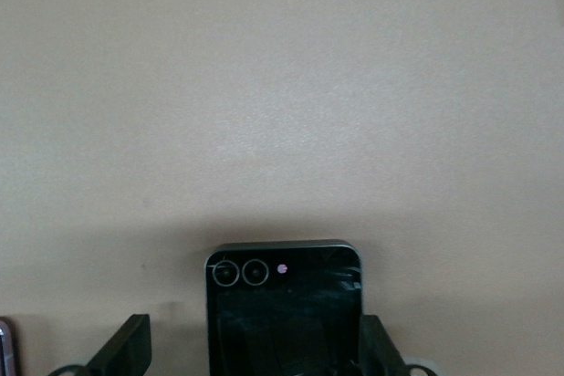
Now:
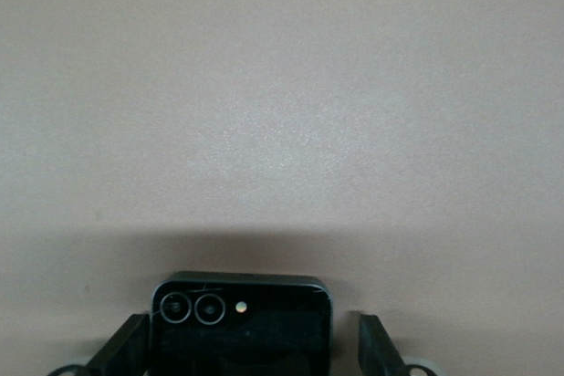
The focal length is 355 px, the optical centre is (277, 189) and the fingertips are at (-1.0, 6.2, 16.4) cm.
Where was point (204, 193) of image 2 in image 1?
[236, 173]
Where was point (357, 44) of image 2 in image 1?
[358, 24]
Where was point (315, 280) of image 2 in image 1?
[344, 242]
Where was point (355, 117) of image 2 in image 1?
[363, 91]
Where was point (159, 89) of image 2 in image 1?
[185, 85]
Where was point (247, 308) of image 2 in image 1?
[287, 269]
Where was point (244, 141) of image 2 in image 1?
[266, 123]
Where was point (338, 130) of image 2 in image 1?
[348, 105]
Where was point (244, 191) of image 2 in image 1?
[270, 167]
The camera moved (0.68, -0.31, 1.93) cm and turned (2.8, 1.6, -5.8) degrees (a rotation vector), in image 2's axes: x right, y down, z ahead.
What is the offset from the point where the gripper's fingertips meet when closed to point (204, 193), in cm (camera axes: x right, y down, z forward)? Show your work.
Same point in image 1: (236, 173)
Lens distortion: small
With the camera's turn undone = (236, 173) rotated by (-2.8, -1.6, 5.8) degrees = (227, 186)
Disparity in x = 227 − 204 = 23 px
Pixels from centre = 227 − 277 = -50 px
Depth = (focal length × move right − pixels from centre × move ahead) ÷ disparity = (355 × 0.68 − (-50) × 1.93) ÷ 23 = (241.4 − (-96.5)) ÷ 23 = 337.9 ÷ 23 = 14.7 cm
Right of the camera = (x − centre x) × depth ÷ focal length = (204 − 277) × 14.7 ÷ 355 = -3.0 cm
Down from the camera = (y − centre y) × depth ÷ focal length = (193 − 189) × 14.7 ÷ 355 = 0.2 cm
Offset = (right, down, depth) − fingertips = (-3.0, 0.2, 14.7) − (-1.0, 6.2, 16.4) = (-2.0, -6.0, -1.7) cm
If I closed now, would that point be between the fingertips? no
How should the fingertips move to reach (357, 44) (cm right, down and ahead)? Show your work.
Same point in image 1: (358, 24)
Lens distortion: small
With the camera's turn undone = (358, 24) rotated by (-2.8, -1.6, 5.8) degrees = (361, 54)
Disparity in y = 54 − 44 = 10 px
Pixels from centre = 54 − 189 = -135 px
Depth = (focal length × move down − pixels from centre × move ahead) ÷ disparity = (355 × (-0.31) − (-135) × 1.93) ÷ 10 = (-110.05 − (-260.55)) ÷ 10 = 150.5 ÷ 10 = 15.1 cm
Right of the camera = (x − centre x) × depth ÷ focal length = (357 − 277) × 15.1 ÷ 355 = 3.4 cm
Down from the camera = (y − centre y) × depth ÷ focal length = (44 − 189) × 15.1 ÷ 355 = -6.2 cm
Offset = (right, down, depth) − fingertips = (3.4, -6.2, 15.1) − (-1.0, 6.2, 16.4) = (4.4, -12.4, -1.3) cm
If I closed now, would that point be between the fingertips? no
